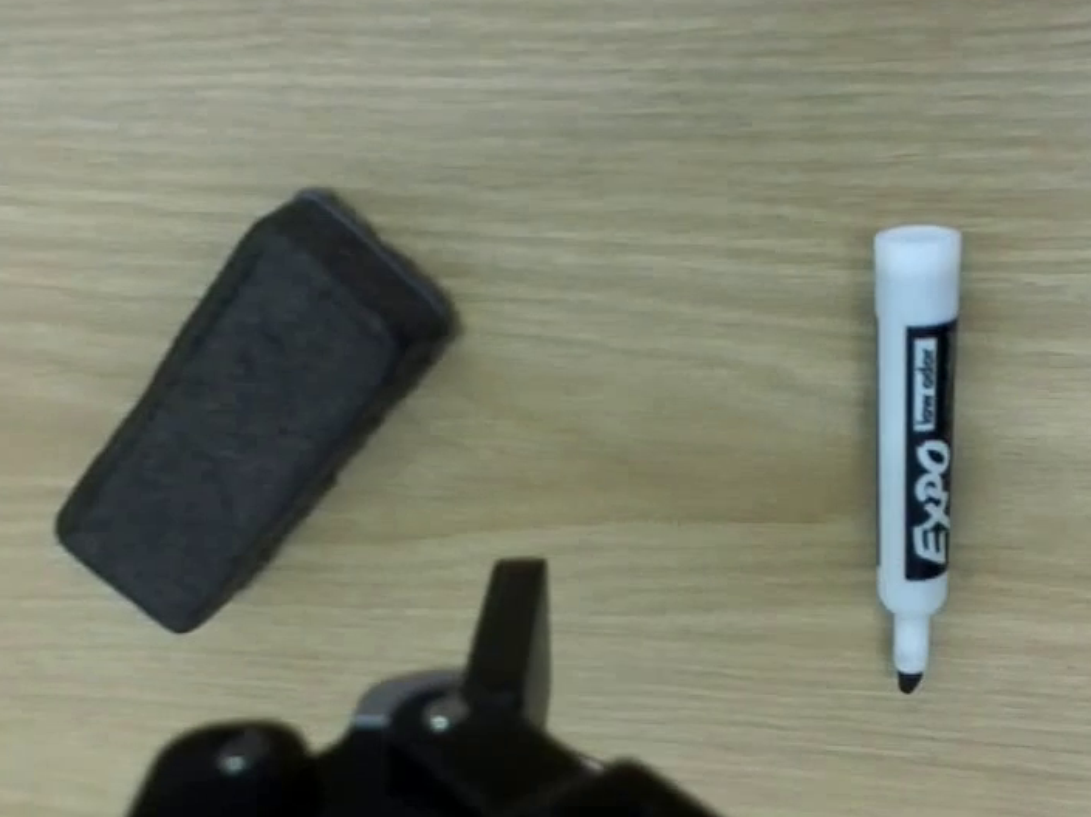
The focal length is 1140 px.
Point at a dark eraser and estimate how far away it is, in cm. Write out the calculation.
Position in the image: (259, 412)
Opposite edges: (170, 346), (333, 484)
Span in pixels = sqrt((333 - 170)^2 + (484 - 346)^2) = 214 px
True span: about 5.2 cm
Depth = focal length * true span / span in pixels = 1140 * 5.2 / 214 = 27.7 cm
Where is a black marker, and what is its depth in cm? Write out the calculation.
Position in the image: (916, 424)
Opposite edges: (876, 459), (952, 459)
Span in pixels = 952 - 876 = 76 px
True span: about 1.7 cm
Depth = focal length * true span / span in pixels = 1140 * 1.7 / 76 = 25.5 cm
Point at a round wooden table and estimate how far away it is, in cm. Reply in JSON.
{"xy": [629, 84], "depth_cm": 25.6}
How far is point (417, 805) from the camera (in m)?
0.111
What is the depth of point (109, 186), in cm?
29.7
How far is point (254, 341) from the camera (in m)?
0.273
